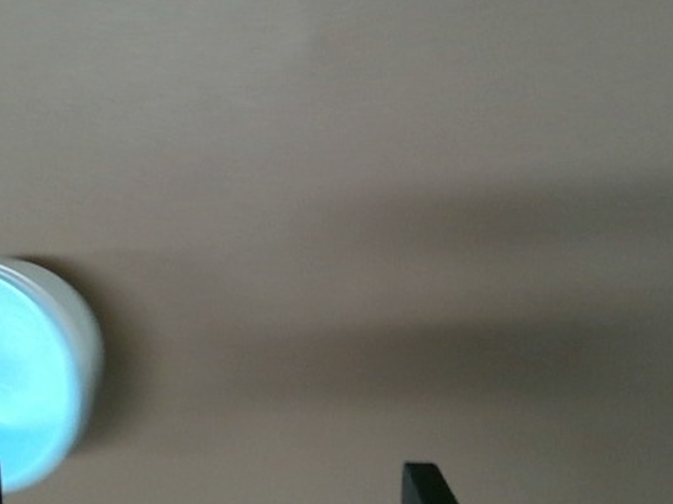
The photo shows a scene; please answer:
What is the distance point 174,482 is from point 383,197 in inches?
8.02

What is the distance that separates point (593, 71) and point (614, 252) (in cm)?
8.8

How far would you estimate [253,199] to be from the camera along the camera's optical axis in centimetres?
35.2

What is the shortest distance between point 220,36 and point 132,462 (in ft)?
0.807

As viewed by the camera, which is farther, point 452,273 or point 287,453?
point 287,453

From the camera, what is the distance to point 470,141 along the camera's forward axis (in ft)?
1.119

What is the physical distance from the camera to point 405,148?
0.343m

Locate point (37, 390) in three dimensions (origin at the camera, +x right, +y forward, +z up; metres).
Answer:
(-0.165, 0.360, -0.077)

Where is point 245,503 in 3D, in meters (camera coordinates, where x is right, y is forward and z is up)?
(-0.053, 0.390, -0.144)

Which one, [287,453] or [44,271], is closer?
[44,271]

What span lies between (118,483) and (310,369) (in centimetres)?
13.7

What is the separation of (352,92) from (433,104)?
0.130ft

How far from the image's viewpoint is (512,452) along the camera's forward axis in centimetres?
37.5

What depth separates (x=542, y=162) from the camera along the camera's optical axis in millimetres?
342

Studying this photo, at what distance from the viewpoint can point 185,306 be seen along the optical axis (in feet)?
1.203

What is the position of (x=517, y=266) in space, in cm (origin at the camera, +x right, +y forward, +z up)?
(8.9, 35.4, -0.7)

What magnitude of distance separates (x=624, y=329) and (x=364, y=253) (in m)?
0.134

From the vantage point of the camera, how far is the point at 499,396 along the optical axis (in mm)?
369

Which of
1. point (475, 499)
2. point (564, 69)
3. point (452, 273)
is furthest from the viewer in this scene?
point (475, 499)

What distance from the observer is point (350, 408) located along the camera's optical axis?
0.374 metres

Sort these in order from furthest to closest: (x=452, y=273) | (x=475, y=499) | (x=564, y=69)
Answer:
1. (x=475, y=499)
2. (x=452, y=273)
3. (x=564, y=69)

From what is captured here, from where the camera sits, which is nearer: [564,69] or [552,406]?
[564,69]

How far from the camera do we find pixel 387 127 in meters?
0.341
